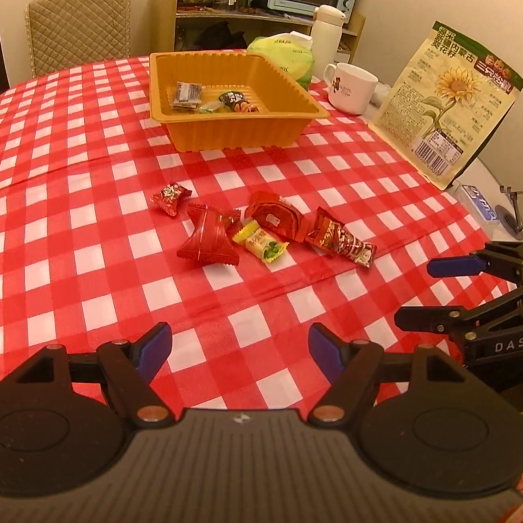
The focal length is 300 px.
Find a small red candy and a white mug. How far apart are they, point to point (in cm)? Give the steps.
Small red candy: at (169, 197), depth ≈ 28.8 cm
White mug: at (351, 86), depth ≈ 45.5 cm
Difference in the image plane ≈ 36.6 cm
Depth difference = 45.5 − 28.8 = 16.7 cm
Distance = √(difference in the image plane² + depth difference²) = √(36.6² + 16.7²) = 40.2 cm
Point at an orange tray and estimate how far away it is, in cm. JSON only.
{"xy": [184, 117], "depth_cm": 29.3}
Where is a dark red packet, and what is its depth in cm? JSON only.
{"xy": [276, 217], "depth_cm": 29.0}
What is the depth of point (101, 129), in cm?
37.4
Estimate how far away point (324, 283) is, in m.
0.268
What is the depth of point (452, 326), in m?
0.154
